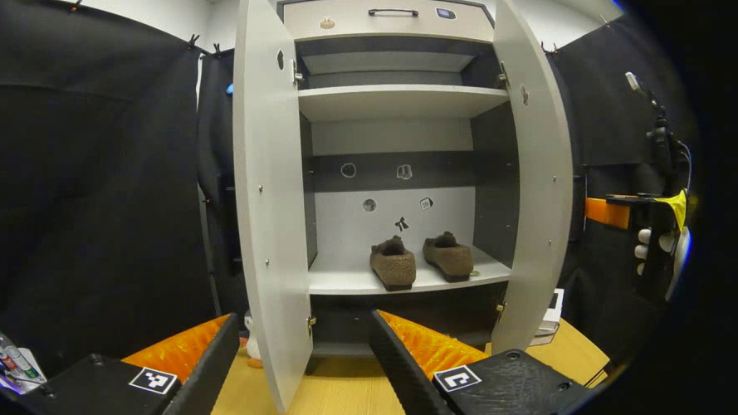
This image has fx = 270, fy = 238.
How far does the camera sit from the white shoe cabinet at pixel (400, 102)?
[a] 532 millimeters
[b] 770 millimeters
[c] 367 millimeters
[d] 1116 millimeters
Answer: a
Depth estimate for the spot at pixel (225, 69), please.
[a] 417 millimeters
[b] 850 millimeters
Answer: b
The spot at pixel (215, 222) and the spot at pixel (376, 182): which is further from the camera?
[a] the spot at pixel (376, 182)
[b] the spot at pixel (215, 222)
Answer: b
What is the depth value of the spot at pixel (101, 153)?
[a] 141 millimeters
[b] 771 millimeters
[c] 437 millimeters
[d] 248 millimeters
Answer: c
